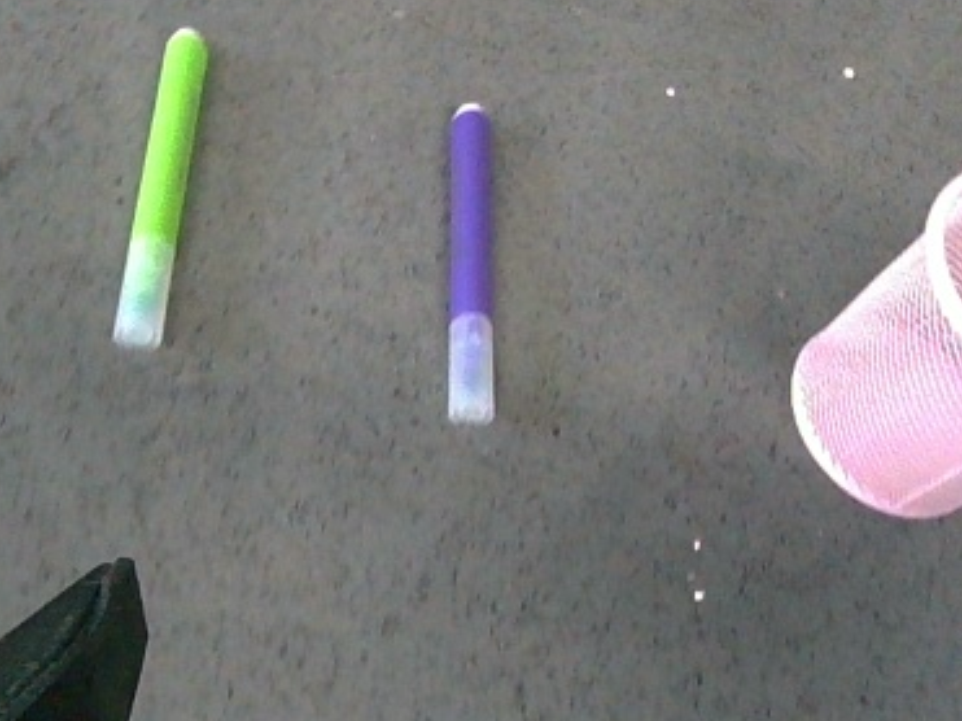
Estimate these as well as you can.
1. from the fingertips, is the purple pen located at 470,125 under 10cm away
no
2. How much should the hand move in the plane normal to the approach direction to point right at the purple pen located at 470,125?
0.3cm to the left, then 4.3cm down
